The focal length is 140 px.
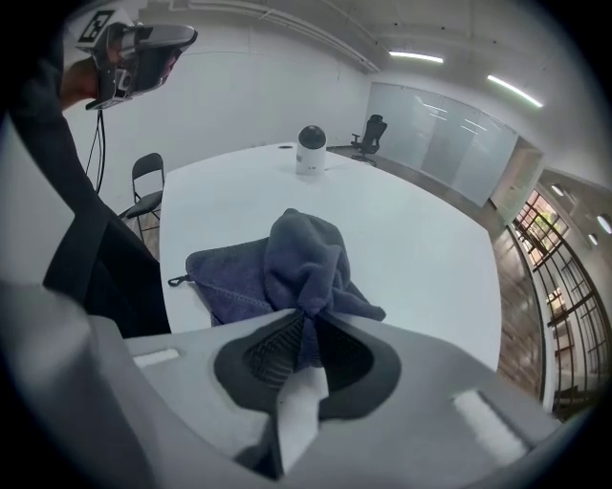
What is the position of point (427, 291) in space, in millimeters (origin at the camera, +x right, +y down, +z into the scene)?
(140, 58, 138)

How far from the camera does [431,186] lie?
2.463 metres

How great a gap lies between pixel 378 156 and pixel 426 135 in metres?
1.509

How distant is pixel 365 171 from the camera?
0.362m

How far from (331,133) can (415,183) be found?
2.478m

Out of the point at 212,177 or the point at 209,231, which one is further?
the point at 212,177

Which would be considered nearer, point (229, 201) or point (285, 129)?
point (229, 201)

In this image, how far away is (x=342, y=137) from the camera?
3.575 m

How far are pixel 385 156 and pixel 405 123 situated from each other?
3.592 feet

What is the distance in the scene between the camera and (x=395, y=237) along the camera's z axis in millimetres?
194

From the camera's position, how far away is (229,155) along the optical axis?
0.456 m

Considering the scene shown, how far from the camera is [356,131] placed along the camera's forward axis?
3.719 m

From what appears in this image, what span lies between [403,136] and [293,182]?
15.173ft

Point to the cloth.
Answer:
[292,259]

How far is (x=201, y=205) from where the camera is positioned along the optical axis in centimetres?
23.0

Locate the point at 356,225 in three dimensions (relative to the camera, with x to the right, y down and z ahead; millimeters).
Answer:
(68, -25, 205)

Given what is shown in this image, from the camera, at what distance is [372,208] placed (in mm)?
238

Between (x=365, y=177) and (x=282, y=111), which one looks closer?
(x=365, y=177)
